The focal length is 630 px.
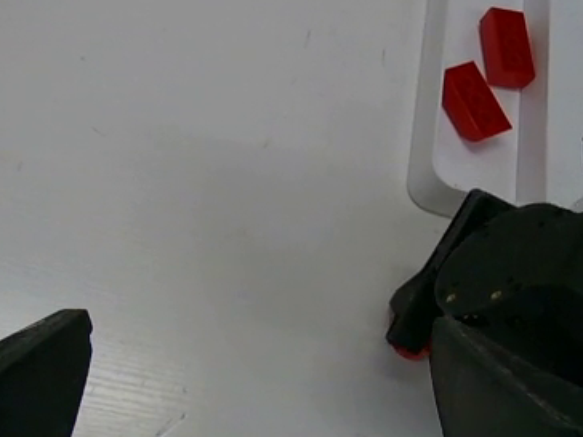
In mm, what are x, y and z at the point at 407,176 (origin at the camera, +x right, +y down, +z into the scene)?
(88, -31, 480)

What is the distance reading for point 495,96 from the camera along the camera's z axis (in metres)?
0.531

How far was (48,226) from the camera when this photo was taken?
0.394 m

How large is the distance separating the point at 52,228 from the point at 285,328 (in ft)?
0.534

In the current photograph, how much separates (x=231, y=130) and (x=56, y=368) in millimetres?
341

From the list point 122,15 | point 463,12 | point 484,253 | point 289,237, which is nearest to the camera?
point 484,253

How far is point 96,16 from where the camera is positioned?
45.8 centimetres

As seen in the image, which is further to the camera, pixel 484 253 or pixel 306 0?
pixel 306 0

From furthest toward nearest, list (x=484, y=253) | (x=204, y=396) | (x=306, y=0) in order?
(x=306, y=0), (x=204, y=396), (x=484, y=253)

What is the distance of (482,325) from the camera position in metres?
0.227

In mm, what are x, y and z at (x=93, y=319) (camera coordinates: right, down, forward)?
(-122, 62, 382)

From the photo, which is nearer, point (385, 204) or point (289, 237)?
point (289, 237)

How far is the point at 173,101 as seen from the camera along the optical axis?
1.477 ft

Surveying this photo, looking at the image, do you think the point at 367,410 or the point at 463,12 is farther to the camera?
the point at 463,12

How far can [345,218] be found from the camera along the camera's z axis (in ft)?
1.487

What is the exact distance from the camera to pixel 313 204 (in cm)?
45.0

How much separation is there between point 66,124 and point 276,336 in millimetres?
199

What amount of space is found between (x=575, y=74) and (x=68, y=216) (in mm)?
445

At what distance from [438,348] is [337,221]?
0.311m

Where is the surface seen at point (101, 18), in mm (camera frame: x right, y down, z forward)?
(-137, -143, 458)

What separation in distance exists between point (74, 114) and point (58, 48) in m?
0.052

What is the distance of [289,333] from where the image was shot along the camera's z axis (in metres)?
0.411

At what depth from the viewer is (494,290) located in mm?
222
